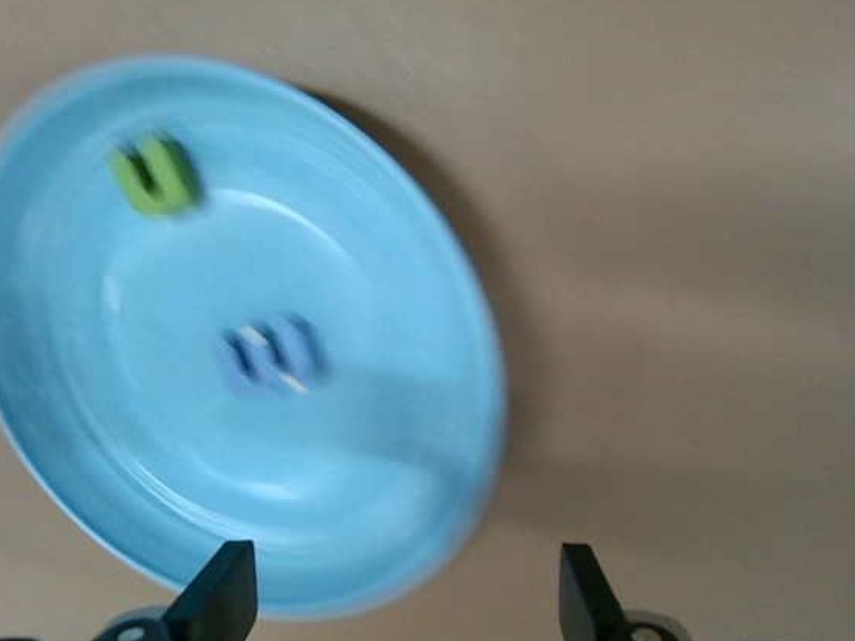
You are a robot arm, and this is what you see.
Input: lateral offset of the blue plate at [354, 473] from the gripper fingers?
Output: Left 0.9in
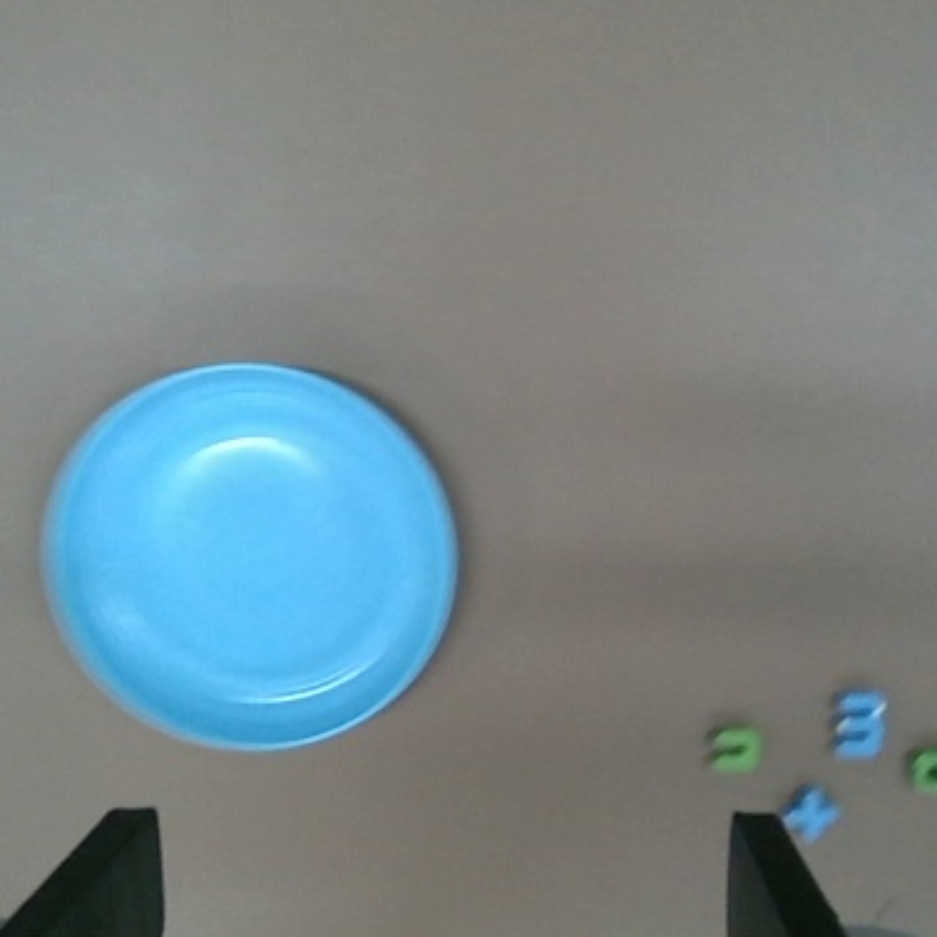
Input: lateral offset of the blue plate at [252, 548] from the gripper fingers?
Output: Left 4.8in
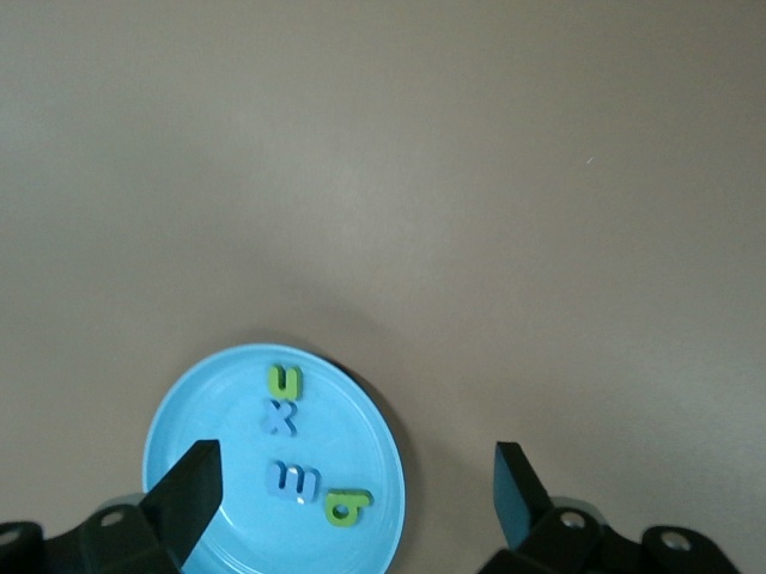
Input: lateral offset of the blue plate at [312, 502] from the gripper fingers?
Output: Left 1.7in
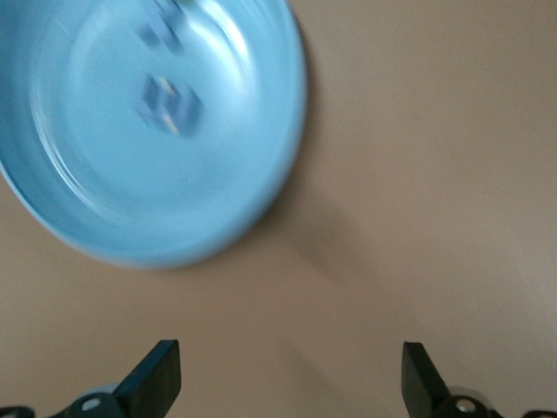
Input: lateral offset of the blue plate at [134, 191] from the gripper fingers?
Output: Left 4.0in
